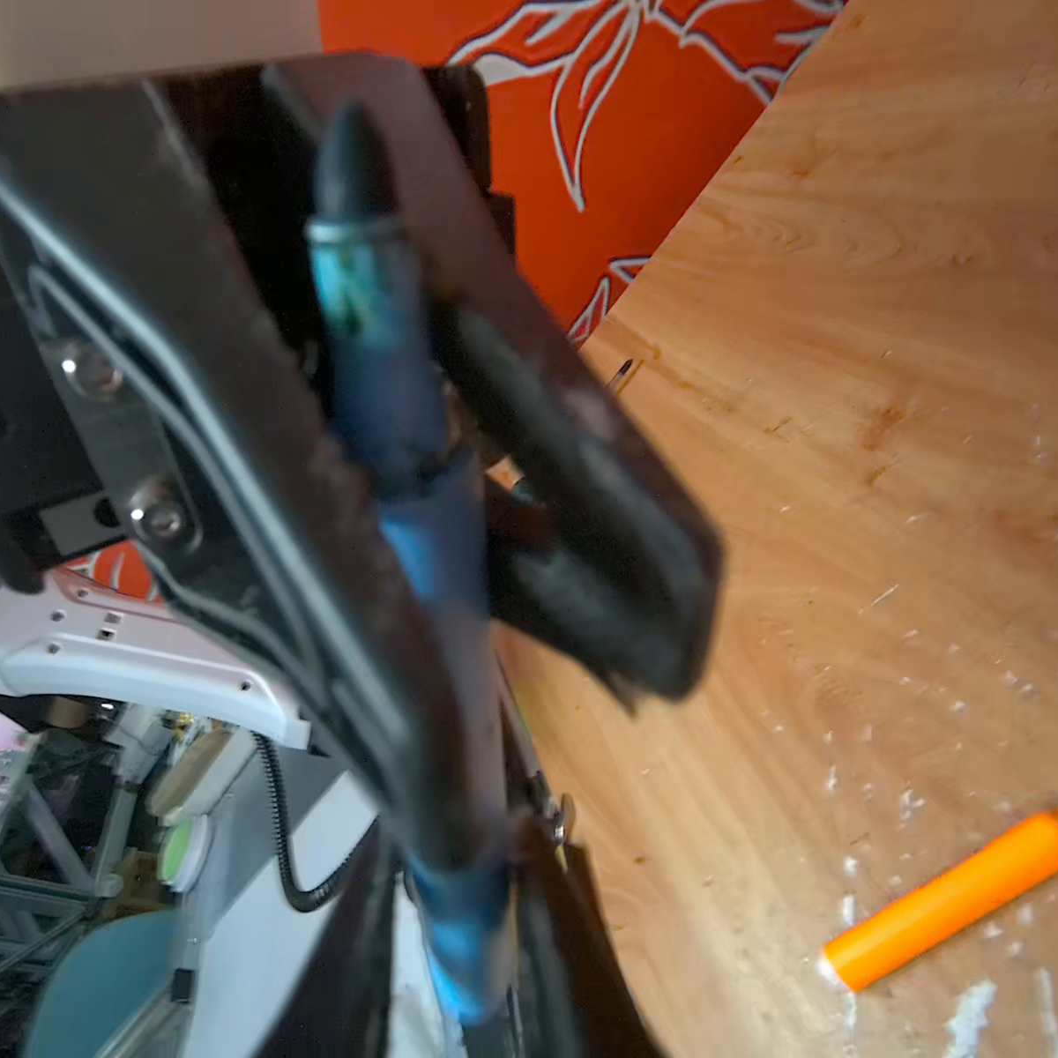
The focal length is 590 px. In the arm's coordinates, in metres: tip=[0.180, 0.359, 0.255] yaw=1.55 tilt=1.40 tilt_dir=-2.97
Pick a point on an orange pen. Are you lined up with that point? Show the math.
Orange pen: at (1049, 843)
Spot straight below the gripper: (991, 1039)
Gap right in the picture: about 0.048 m
Gap up in the picture: about 0.041 m
Picture right, in the arm's axes = (cos(yaw), sin(yaw)) = (cos(1.55), sin(1.55)) = (0.021, 1.000)
Picture up, in the arm's axes = (-sin(yaw), cos(yaw)) = (-1.000, 0.021)
Move = gap right * picture right + gap up * picture up = 0.048 * (0.021, 1.000) + 0.041 * (-1.000, 0.021) = (-0.040, 0.049) m
New position = tip + move = (0.180, 0.359) + (-0.040, 0.049) = (0.140, 0.408) m
Distance to move = sqrt((-0.040)^2 + 0.049^2) = 0.063 m
Lined up (within 0.02 m)? 0.063 >= 0.02, so no
